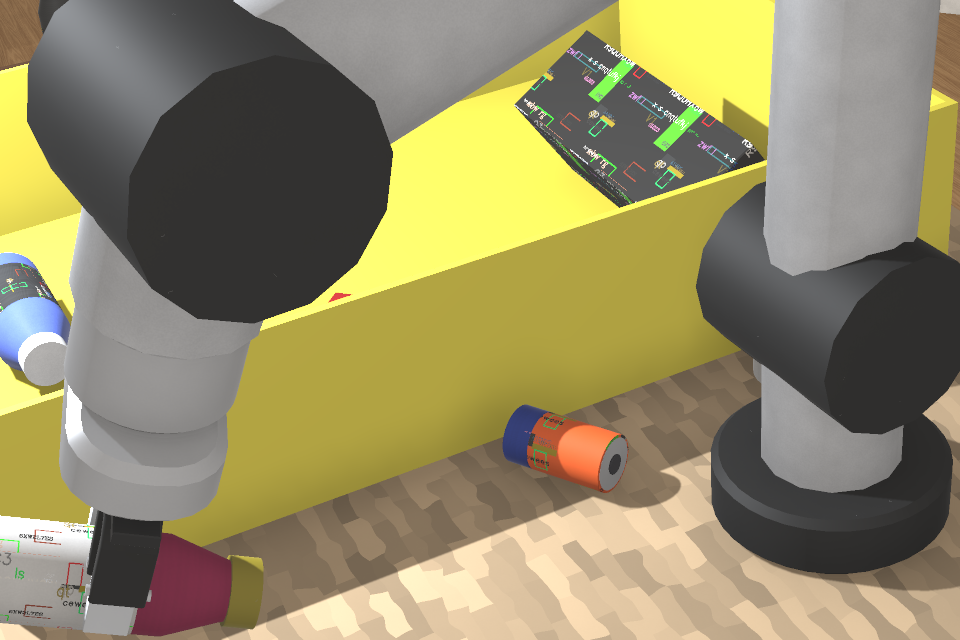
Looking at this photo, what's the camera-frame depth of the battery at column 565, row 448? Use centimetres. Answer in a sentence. I'd estimate 98.8cm.
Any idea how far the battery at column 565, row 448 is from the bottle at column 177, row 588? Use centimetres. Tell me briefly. About 29.7cm.
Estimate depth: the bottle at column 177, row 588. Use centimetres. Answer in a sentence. The camera is 74.7cm from the bottle at column 177, row 588.
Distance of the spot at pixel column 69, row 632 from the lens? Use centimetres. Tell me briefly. About 93.7cm from the camera.
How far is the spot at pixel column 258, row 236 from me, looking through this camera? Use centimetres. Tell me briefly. Around 60.5cm.
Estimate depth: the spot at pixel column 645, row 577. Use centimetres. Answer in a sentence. The camera is 93.7cm from the spot at pixel column 645, row 577.
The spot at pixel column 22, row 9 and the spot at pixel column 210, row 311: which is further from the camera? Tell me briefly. the spot at pixel column 22, row 9
